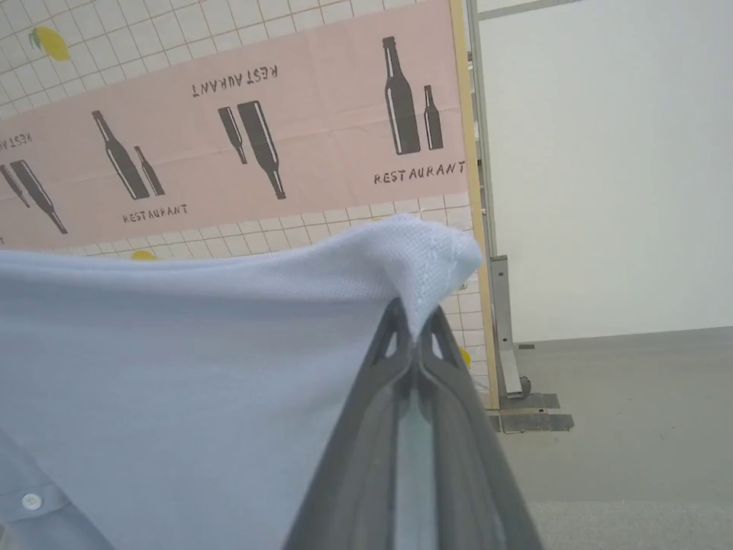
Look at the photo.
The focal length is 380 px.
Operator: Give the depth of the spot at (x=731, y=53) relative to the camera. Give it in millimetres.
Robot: The depth is 617 millimetres.
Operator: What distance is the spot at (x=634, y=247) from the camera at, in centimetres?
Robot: 84.7 centimetres.
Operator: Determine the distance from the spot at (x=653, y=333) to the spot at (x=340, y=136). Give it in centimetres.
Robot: I get 96.7 centimetres.
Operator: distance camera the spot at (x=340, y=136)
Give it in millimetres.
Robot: Somewhere near 694 millimetres.
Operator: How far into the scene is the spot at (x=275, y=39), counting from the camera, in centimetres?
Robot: The spot at (x=275, y=39) sits about 63.3 centimetres away.
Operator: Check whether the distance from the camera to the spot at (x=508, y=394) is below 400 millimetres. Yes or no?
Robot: No.
